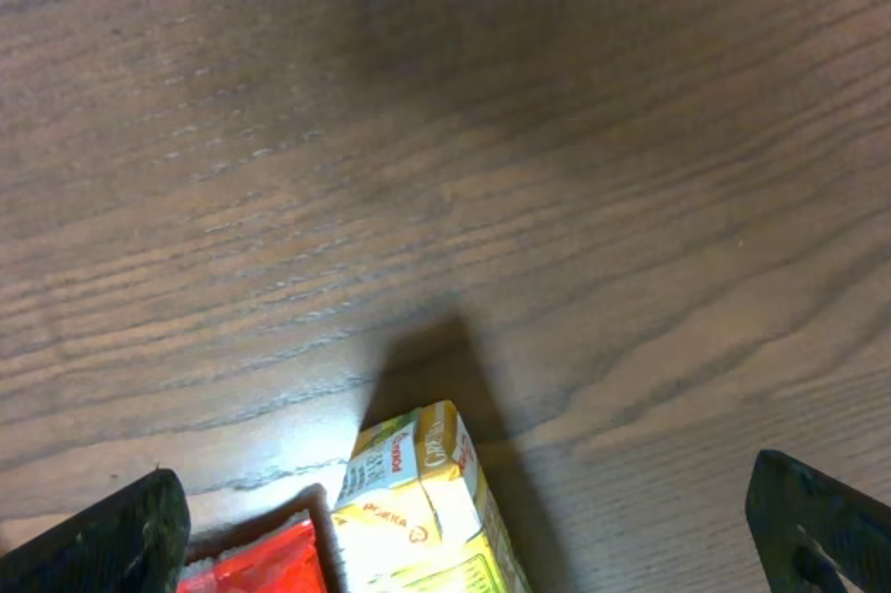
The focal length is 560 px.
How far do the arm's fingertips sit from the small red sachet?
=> Approx. 5 in
